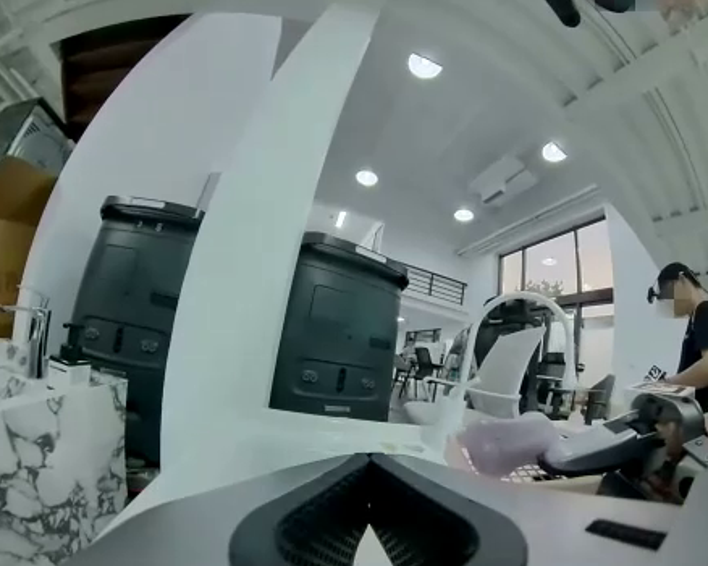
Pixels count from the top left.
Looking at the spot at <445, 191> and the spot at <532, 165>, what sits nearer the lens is the spot at <532, 165>.
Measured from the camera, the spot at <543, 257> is 5.77 metres away.
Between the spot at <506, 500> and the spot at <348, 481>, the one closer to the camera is the spot at <506, 500>.
